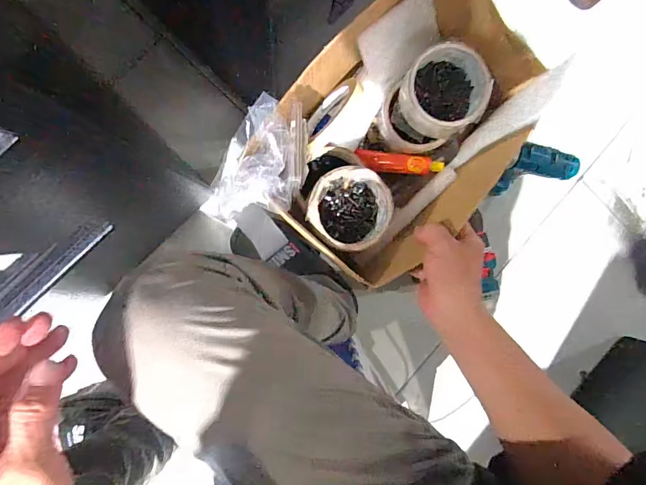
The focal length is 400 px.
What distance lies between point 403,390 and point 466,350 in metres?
0.489

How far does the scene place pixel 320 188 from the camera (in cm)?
40.9

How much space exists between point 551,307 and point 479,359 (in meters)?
0.601

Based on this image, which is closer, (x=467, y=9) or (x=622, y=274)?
(x=467, y=9)

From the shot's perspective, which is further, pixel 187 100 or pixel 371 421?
pixel 187 100

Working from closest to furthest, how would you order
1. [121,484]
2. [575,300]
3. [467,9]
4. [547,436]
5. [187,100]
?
[547,436] < [467,9] < [121,484] < [187,100] < [575,300]

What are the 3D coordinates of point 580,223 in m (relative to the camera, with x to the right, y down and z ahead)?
(0.564, -0.041, 0.860)

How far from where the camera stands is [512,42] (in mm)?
405

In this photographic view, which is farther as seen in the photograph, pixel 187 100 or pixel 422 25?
pixel 187 100

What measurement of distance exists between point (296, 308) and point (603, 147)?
2.602 feet

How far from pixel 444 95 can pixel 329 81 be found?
0.132 meters

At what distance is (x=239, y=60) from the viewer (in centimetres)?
79.2

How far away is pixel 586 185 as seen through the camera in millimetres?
853

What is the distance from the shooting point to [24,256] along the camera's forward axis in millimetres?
380

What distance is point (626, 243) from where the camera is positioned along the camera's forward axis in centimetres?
86.7

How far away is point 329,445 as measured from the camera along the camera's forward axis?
14.52 inches

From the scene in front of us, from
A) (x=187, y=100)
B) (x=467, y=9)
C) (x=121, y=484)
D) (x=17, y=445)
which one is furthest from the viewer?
(x=187, y=100)

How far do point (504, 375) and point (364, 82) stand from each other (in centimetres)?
33.4

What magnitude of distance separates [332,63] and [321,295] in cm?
33.8

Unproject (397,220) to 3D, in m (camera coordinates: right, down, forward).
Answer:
(0.091, -0.026, 0.483)

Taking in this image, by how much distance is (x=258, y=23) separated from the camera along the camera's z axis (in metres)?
0.773

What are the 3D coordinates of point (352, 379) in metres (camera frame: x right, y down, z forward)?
(0.029, 0.132, 0.396)

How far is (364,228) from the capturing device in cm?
45.1
